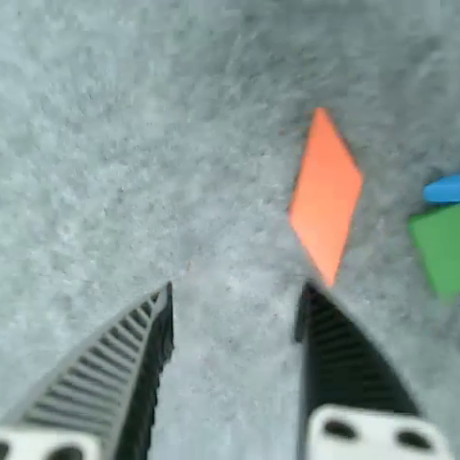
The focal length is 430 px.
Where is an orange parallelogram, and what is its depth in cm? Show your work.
Position in the image: (328, 189)
Edges: (295, 189), (355, 204)
Size in the image = sqrt((355 - 295)^2 + (204 - 189)^2) = 62 px
Physical size: about 2.6 cm
Depth = focal length * physical size / size in the image = 430 * 2.6 / 62 = 18.0 cm
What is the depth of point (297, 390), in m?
0.210
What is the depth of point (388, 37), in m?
0.169
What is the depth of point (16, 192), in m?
0.203
